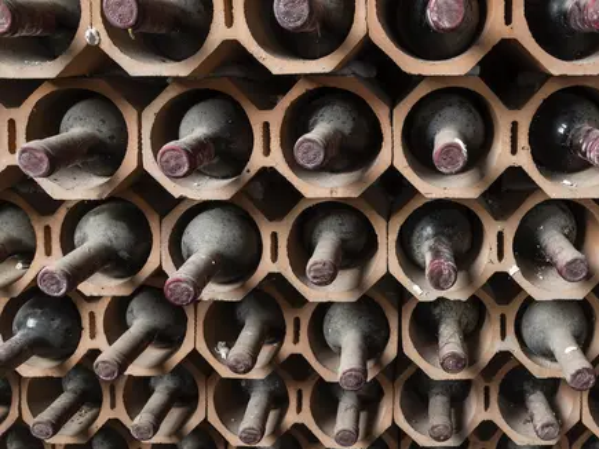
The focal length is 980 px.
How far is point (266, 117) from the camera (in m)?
0.84
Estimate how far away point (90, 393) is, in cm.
98.2
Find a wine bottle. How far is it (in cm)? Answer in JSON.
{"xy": [101, 248], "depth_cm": 85.9}
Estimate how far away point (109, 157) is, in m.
0.89
